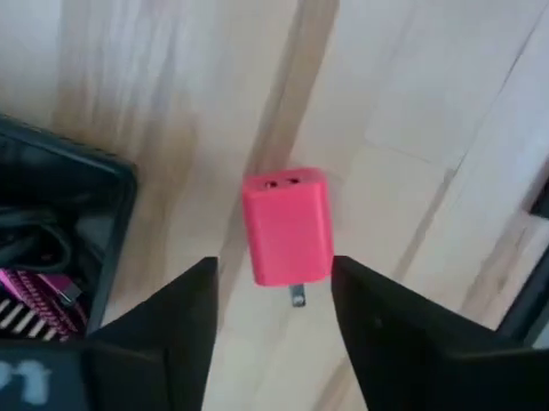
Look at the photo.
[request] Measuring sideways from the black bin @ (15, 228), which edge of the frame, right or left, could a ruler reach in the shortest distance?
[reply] left
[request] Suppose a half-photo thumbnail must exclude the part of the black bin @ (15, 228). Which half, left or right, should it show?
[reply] right
